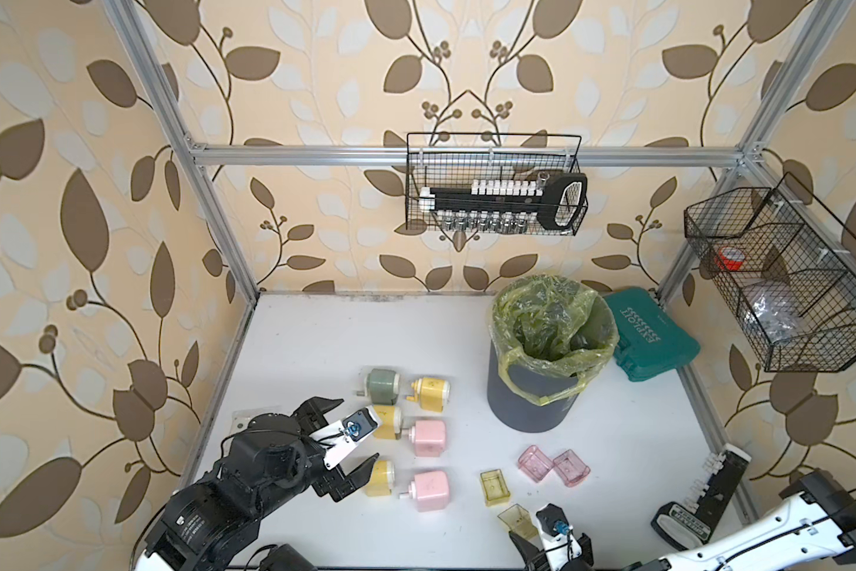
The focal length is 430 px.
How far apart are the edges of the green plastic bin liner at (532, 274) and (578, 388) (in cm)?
23.9
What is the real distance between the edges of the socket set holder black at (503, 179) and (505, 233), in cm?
11.3
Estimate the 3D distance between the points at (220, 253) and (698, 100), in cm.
113.6
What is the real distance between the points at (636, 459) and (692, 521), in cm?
14.4
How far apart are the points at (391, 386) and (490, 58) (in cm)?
67.1
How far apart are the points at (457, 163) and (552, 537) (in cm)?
74.1
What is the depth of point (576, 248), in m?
1.142
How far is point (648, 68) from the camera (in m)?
0.814
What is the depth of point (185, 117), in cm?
88.7
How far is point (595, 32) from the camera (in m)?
0.773
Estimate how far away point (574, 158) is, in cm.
91.3
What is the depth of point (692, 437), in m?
0.965
